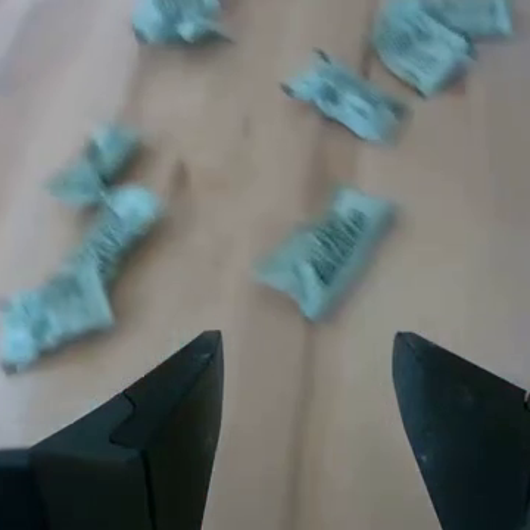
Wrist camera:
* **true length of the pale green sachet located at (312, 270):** 0.05 m
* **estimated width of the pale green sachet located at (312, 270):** 0.03 m
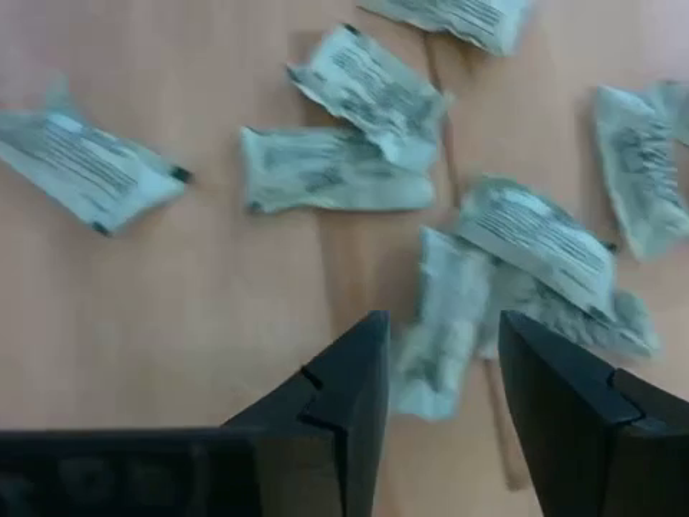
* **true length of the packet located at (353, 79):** 0.05 m
